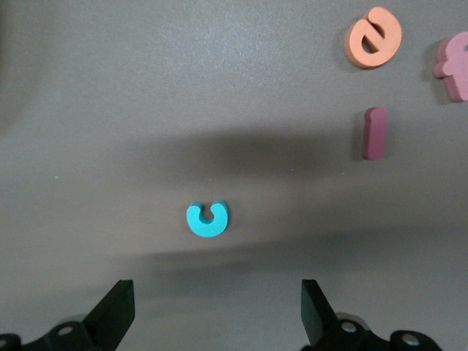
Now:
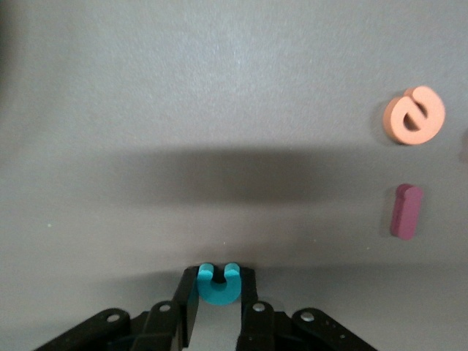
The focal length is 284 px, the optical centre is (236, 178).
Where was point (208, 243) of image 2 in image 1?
[196, 183]
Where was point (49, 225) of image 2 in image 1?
[52, 181]
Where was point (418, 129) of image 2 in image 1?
[377, 50]
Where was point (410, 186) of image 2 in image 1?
[375, 108]
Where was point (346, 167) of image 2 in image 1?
[314, 97]
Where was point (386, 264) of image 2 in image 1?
[361, 186]
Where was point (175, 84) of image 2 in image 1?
[145, 35]
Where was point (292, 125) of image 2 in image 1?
[259, 62]
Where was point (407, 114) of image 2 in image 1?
[364, 37]
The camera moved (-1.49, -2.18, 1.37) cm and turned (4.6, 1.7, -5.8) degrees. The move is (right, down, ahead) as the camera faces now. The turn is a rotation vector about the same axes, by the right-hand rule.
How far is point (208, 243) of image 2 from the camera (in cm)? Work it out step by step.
In image 1: (196, 183)
Lens distortion: small
With the camera's turn undone = (196, 183) rotated by (-4.6, -1.7, 5.8) degrees = (186, 201)
Parallax in y = 201 − 243 = -42 px
Pixels from centre = 201 − 178 = 23 px
Depth = (focal length × move down − pixels from centre × move ahead) / parallax = (284 × (-2.18) − 23 × 1.37) / (-42) = (-619.12 − 31.51) / (-42) = -650.63 / (-42) = 15.5 cm
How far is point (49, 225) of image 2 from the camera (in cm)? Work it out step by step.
In image 1: (52, 181)
Lens distortion: small
With the camera's turn undone = (52, 181) rotated by (-4.6, -1.7, 5.8) degrees = (39, 185)
Parallax in y = 185 − 225 = -40 px
Pixels from centre = 185 − 178 = 7 px
Depth = (focal length × move down − pixels from centre × move ahead) / parallax = (284 × (-2.18) − 7 × 1.37) / (-40) = (-619.12 − 9.59) / (-40) = -628.71 / (-40) = 15.7 cm
